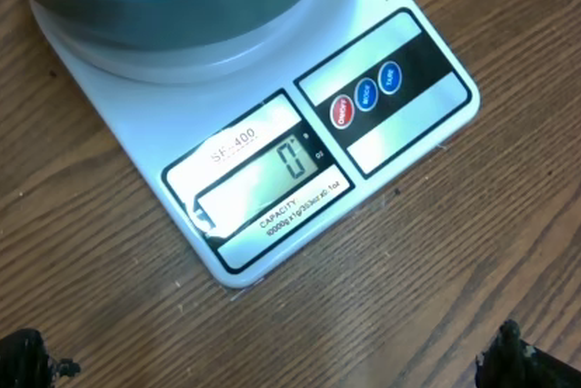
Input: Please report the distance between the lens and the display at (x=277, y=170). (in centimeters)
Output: The depth is 20.3 centimeters.
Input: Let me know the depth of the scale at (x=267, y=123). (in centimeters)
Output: Roughly 20.5 centimeters from the viewpoint.
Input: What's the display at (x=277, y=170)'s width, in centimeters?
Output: That'd be about 2.0 centimeters.
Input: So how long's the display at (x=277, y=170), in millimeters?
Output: 52 millimeters end to end.
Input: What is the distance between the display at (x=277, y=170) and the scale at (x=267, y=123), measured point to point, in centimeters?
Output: Straight line: 2.2 centimeters.
